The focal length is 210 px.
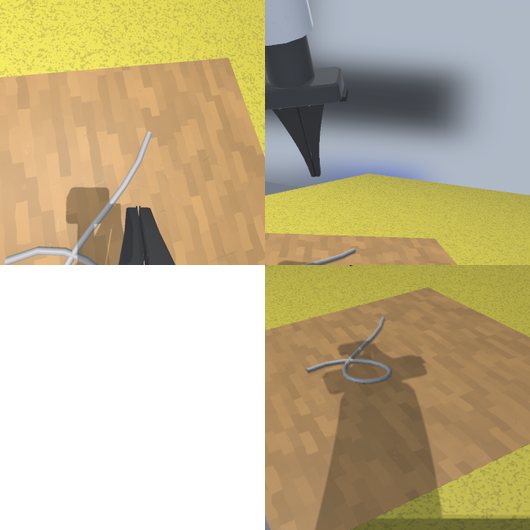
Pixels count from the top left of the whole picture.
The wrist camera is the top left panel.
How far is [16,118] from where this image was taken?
0.21m

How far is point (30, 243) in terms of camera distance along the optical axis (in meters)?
0.19

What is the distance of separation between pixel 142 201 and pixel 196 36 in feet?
0.79

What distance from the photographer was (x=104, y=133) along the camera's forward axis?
0.23 m

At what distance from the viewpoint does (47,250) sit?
0.19 meters

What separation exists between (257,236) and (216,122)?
0.14m

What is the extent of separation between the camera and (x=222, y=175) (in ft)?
0.84

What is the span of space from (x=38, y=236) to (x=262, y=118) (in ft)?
1.01

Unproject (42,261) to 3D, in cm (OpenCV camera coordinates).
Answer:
(-8.4, 12.1, 18.8)

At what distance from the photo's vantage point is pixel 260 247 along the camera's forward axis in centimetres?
24.5

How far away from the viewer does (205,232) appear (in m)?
0.23

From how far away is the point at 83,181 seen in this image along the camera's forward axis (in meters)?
0.21

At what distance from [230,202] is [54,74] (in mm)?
254

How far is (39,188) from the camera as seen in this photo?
203 mm

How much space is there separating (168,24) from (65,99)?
0.18 m

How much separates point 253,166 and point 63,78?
25.6 centimetres

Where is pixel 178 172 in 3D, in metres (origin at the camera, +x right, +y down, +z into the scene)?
(0.052, 0.046, 0.244)

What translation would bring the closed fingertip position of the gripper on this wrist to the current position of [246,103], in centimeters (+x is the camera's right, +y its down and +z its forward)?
(15.2, -8.0, 19.1)

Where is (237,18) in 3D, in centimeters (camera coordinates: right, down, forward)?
(16.1, -17.5, 33.4)
